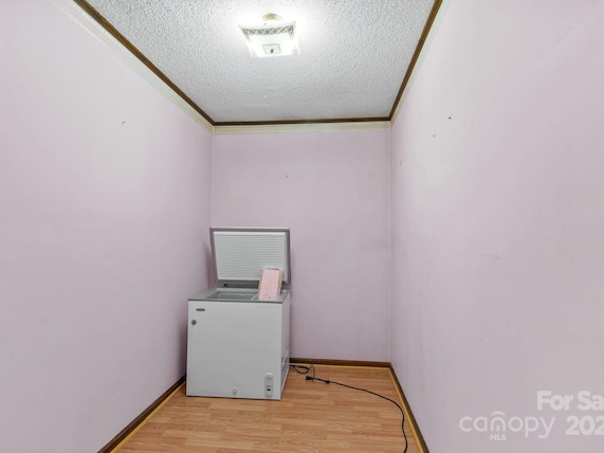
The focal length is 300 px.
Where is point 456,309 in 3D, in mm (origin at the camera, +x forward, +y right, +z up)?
(1235, 654, -351)

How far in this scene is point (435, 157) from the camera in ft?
5.04

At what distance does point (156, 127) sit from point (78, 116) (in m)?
0.67

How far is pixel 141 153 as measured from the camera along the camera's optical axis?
77.8 inches

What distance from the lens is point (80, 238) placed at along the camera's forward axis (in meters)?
1.51

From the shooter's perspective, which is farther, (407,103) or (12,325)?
(407,103)

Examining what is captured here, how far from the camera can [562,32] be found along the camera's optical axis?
26.0 inches

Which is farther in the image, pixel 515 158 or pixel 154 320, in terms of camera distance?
pixel 154 320

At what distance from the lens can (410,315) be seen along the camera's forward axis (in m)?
2.03

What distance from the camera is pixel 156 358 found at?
84.5 inches

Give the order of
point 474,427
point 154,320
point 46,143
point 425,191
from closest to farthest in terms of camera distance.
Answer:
point 474,427
point 46,143
point 425,191
point 154,320

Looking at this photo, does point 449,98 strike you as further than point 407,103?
No

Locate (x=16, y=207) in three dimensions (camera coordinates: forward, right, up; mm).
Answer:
(1209, -1143, 74)

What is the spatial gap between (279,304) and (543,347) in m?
1.77

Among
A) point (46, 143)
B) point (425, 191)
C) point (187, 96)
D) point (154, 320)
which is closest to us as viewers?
point (46, 143)

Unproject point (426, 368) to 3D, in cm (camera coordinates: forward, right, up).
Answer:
(164, 70, -80)

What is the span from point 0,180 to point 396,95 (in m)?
2.51

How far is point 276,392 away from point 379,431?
78cm

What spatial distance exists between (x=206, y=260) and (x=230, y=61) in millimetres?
1796

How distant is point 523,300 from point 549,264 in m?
0.15

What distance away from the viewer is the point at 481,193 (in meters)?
1.03

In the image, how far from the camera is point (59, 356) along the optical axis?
139 centimetres

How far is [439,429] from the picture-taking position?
4.66 feet
